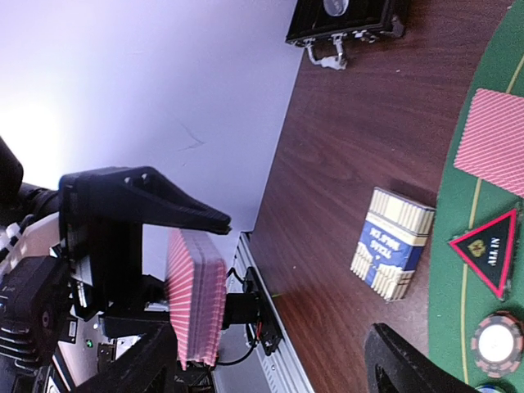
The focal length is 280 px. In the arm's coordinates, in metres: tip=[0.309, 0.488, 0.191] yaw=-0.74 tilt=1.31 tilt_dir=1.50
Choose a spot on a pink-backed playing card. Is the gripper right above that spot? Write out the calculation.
Pink-backed playing card: pixel (490, 155)
Where the gripper would land: (482, 303)
Gap right in the picture ≈ 0.039 m
Gap up in the picture ≈ 0.103 m
Picture right, in the arm's axes = (cos(yaw), sin(yaw)) = (cos(-0.74), sin(-0.74)) = (0.738, -0.674)
Picture up, in the arm's axes = (-sin(yaw), cos(yaw)) = (0.674, 0.738)
Move = gap right * picture right + gap up * picture up = 0.039 * (0.738, -0.674) + 0.103 * (0.674, 0.738) = (0.098, 0.050) m
Target = tip + move = (0.309, 0.488) + (0.098, 0.050) = (0.407, 0.538) m
Length of the move = sqrt(0.098^2 + 0.050^2) = 0.110 m
Lined up (within 0.02 m)? 0.110 >= 0.02, so no
